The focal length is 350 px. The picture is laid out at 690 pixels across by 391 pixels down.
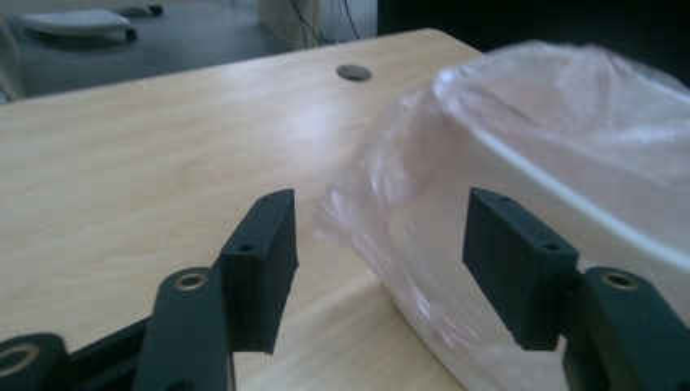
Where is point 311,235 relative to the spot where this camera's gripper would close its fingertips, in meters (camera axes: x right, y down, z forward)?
(-0.036, 0.025, 0.165)

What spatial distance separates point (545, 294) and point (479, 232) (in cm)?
2.6

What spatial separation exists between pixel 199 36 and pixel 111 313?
187.5cm

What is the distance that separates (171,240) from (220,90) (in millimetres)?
216

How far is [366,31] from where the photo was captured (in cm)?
177.6

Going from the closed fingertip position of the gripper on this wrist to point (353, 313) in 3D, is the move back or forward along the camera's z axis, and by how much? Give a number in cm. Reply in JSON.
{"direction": "forward", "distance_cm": 12.4}

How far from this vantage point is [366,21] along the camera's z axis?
5.836ft

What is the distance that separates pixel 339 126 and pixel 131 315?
26.0cm

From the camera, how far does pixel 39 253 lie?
23.8 centimetres

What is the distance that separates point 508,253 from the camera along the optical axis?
3.21 inches

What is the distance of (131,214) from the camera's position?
0.886ft

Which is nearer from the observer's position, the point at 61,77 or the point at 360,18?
the point at 61,77

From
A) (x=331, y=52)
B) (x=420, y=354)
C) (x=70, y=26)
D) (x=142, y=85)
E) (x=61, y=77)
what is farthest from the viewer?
(x=70, y=26)

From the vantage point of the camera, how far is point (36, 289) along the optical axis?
0.221 m

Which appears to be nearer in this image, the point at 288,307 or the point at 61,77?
the point at 288,307

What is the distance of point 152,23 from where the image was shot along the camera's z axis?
1799 mm

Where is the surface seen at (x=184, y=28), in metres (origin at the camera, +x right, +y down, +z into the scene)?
(-0.823, -0.859, 1.806)

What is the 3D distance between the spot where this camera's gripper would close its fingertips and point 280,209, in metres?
0.035

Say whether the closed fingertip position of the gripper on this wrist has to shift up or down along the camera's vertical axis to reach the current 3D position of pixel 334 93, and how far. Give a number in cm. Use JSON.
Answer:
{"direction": "up", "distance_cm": 13.1}

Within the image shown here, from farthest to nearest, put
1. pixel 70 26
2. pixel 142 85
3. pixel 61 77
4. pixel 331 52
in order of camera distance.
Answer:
pixel 70 26
pixel 61 77
pixel 331 52
pixel 142 85

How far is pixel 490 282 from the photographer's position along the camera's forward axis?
0.088m

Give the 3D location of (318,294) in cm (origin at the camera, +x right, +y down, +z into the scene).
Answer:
(-1.8, 6.8, 24.4)

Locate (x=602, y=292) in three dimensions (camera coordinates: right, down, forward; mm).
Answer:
(45, 17, 61)

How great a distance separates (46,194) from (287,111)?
0.228 metres

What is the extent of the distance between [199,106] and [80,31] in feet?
5.293

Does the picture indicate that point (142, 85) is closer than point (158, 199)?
No

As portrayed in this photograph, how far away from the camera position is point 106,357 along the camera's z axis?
0.197 feet
